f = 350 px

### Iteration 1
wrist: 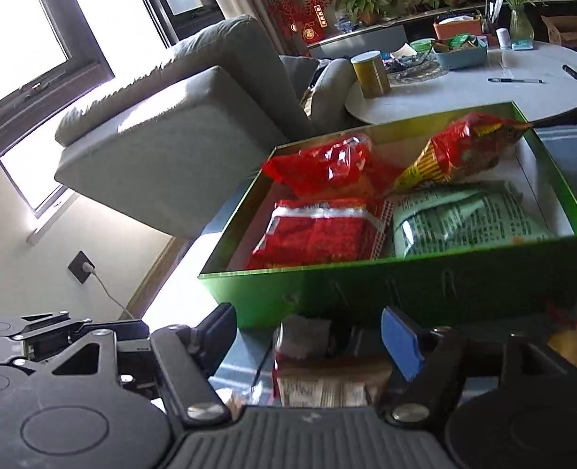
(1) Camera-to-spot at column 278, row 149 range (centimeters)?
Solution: approximately 38.3 centimetres
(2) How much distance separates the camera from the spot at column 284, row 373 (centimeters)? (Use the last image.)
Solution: approximately 21.1 centimetres

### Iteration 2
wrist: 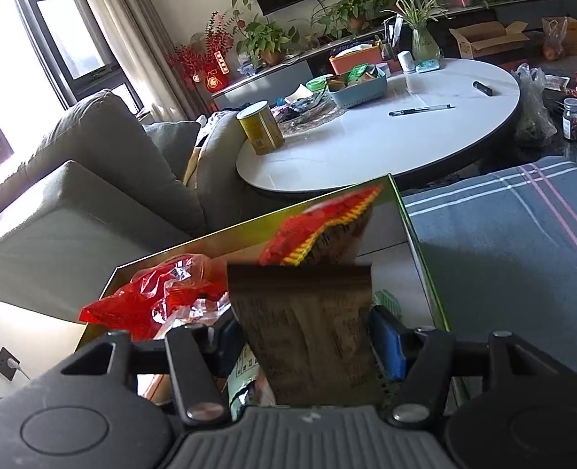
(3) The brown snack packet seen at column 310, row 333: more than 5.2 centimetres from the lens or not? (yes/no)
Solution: yes

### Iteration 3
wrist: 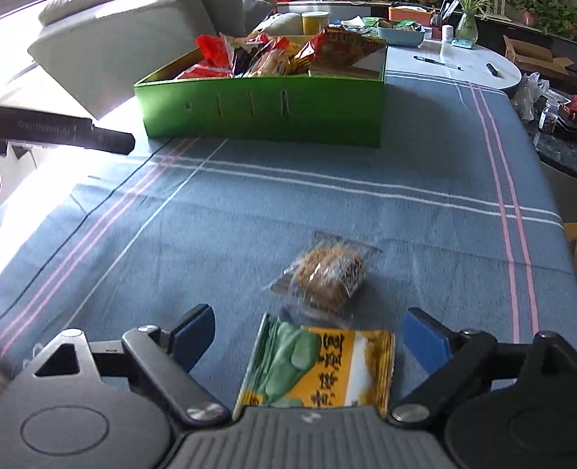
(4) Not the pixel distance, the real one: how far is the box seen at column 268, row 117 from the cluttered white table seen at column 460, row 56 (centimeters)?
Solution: approximately 89.0 centimetres
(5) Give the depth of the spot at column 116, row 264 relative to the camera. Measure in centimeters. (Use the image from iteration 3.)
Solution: approximately 22.8 centimetres
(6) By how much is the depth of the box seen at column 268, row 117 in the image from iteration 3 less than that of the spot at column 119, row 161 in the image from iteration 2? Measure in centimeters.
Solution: 17.5 centimetres

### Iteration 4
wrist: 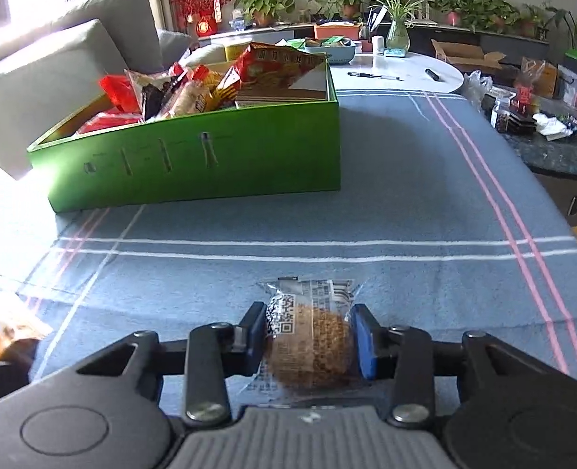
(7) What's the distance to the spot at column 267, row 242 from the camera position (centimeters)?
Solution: approximately 21.0 centimetres
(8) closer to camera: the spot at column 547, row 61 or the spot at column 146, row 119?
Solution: the spot at column 146, row 119
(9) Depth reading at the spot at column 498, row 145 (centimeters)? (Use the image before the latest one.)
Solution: approximately 30.3 centimetres
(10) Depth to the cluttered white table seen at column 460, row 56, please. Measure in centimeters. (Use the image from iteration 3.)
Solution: approximately 87.4 centimetres
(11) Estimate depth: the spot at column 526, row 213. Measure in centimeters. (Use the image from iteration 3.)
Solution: approximately 22.7 centimetres
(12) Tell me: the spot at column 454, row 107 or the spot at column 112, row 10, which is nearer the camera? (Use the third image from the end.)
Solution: the spot at column 454, row 107
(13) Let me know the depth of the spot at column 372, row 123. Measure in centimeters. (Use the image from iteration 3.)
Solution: approximately 29.3 centimetres
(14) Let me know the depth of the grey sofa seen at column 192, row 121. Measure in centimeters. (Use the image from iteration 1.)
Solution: approximately 50.9 centimetres
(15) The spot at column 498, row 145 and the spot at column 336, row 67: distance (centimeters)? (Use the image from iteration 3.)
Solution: approximately 18.7 centimetres
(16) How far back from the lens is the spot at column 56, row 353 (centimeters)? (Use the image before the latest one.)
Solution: approximately 7.2 centimetres
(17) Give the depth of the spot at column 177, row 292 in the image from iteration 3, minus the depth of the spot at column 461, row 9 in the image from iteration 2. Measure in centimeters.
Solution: -143.8 centimetres
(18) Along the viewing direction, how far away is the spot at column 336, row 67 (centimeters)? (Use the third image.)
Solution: approximately 33.0 centimetres
